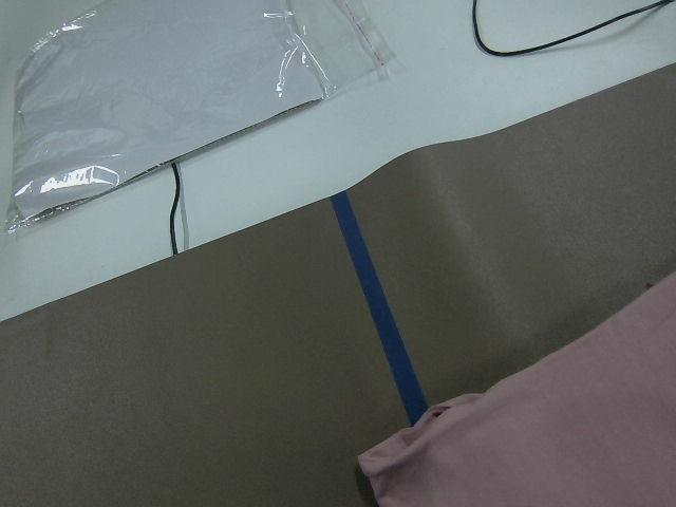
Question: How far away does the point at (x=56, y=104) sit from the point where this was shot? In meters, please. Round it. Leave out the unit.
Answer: 0.57

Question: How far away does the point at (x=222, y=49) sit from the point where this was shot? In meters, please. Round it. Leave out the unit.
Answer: 0.54

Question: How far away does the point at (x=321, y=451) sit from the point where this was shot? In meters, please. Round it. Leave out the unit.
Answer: 0.23

